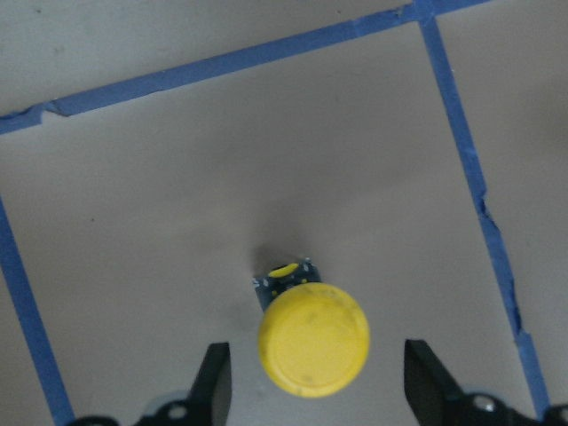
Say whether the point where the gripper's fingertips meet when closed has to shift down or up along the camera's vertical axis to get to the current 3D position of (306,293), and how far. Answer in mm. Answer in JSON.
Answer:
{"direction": "up", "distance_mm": 30}

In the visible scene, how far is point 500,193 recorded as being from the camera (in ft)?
0.746

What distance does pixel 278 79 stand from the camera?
0.216 metres

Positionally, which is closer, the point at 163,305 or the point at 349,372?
the point at 349,372

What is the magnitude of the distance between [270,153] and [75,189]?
0.324 ft

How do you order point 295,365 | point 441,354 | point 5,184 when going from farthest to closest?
point 441,354
point 5,184
point 295,365

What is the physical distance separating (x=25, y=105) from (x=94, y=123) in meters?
0.034

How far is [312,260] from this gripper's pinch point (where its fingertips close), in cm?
6.5

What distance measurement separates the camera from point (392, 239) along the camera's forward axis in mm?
221

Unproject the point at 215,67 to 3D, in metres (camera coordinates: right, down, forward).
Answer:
(-0.036, -0.075, 0.213)

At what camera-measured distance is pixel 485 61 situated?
228 mm

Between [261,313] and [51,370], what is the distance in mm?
106

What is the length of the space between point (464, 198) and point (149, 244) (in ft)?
0.554

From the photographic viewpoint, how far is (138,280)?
20.8 cm

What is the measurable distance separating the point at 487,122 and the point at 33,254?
24.7 centimetres

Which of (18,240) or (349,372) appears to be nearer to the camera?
(349,372)

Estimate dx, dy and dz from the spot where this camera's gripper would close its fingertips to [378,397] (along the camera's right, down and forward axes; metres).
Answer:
(0.037, 0.040, 0.059)

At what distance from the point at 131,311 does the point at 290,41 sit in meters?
0.162

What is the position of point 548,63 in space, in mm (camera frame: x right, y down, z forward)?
(148, -84, 231)

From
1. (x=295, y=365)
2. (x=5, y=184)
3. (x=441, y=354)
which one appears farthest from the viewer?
(x=441, y=354)

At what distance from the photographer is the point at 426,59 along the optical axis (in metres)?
0.224

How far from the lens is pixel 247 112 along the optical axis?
214 mm

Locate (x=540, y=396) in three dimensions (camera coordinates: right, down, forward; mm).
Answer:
(141, 102, 228)

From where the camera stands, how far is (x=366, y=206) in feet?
0.722

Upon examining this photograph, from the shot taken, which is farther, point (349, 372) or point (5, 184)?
point (5, 184)

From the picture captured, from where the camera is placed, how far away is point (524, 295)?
0.228 metres

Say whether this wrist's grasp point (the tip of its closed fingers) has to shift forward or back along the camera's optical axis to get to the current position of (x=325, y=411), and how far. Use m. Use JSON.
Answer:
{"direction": "forward", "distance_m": 0.056}
